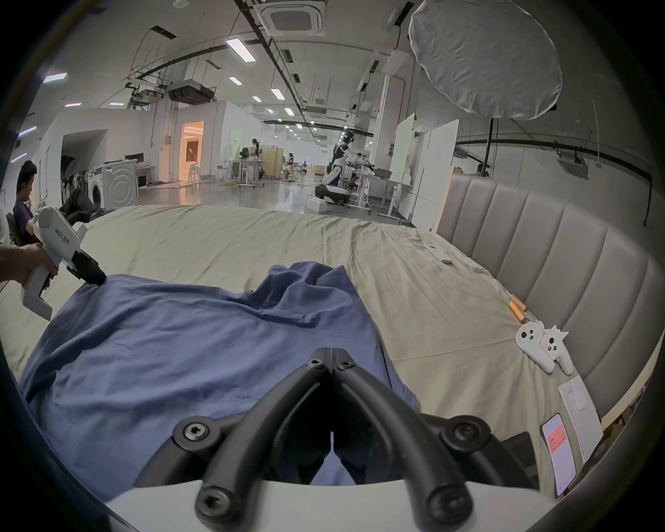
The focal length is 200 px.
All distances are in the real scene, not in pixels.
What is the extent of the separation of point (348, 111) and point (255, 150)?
12.097ft

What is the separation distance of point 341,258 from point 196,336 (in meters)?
0.37

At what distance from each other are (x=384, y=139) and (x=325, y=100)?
10.415 feet

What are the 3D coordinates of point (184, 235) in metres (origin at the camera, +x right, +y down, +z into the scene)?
(-0.460, -0.097, 0.495)

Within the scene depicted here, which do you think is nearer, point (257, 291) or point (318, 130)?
point (257, 291)

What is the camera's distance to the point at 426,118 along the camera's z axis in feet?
15.18

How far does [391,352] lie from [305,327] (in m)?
0.13

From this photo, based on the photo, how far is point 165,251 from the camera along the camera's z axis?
389 mm

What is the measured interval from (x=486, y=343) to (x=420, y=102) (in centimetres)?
716.4

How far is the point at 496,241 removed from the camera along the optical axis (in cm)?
54.9

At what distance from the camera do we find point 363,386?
0.07 meters

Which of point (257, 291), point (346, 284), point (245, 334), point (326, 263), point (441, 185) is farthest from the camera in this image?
point (441, 185)

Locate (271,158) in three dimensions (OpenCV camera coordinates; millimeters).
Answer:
(-2118, -3713, 5945)

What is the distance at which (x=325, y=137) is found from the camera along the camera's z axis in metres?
5.99

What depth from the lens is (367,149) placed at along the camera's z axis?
6092 mm

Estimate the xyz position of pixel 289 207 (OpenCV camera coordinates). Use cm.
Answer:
(-75.5, -102.3, 328.2)

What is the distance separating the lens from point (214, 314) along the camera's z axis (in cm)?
26.3

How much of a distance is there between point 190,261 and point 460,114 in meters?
8.22

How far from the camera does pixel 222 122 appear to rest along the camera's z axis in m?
4.75

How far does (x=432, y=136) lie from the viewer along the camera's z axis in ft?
8.15

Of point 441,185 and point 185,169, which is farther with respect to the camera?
point 185,169

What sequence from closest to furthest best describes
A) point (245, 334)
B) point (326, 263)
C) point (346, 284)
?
point (245, 334) → point (346, 284) → point (326, 263)
